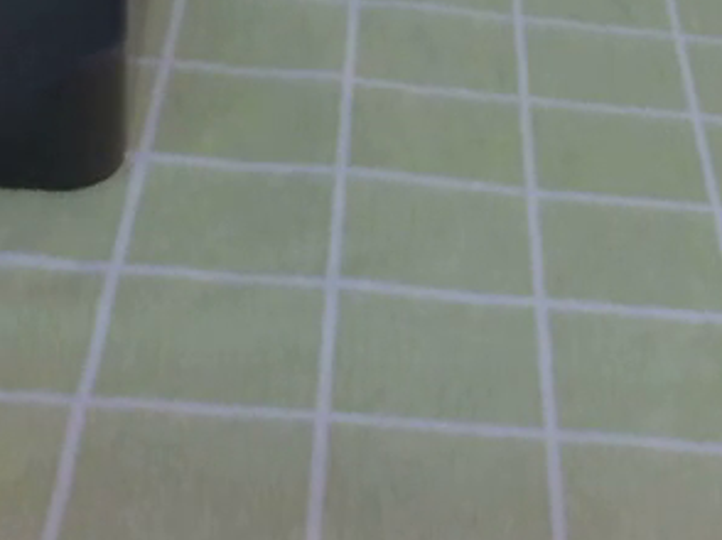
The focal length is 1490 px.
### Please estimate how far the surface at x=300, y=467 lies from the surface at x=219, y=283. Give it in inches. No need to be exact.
About 2 inches apart.

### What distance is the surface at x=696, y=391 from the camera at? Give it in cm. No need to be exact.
Estimated at 33 centimetres.

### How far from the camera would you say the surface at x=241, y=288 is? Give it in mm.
341 millimetres.

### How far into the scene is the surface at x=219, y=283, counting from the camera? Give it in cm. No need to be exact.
I'd estimate 34 centimetres.

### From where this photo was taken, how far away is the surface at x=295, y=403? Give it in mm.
It's 318 millimetres away.

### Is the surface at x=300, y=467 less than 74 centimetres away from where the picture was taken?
yes

